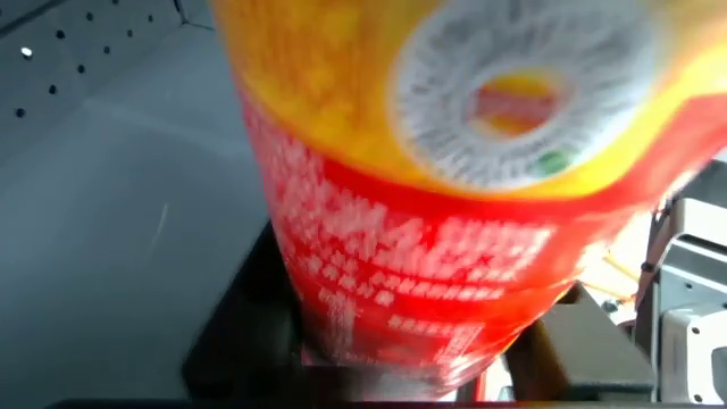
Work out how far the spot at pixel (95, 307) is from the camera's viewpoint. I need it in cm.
approximately 15.2 cm
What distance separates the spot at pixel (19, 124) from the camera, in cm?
approximately 18.0 cm
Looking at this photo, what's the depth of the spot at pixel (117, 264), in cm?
approximately 16.4 cm
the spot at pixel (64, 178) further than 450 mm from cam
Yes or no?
no
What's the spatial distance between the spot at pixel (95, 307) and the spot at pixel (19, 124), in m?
approximately 0.104 m
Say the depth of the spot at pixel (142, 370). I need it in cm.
approximately 14.3 cm
